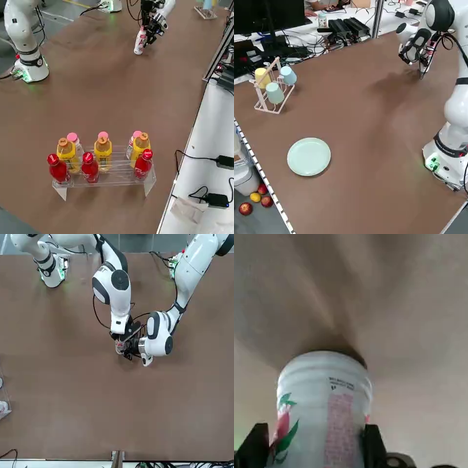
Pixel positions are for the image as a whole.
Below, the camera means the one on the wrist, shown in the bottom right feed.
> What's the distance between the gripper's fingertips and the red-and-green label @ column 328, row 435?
1 inch.
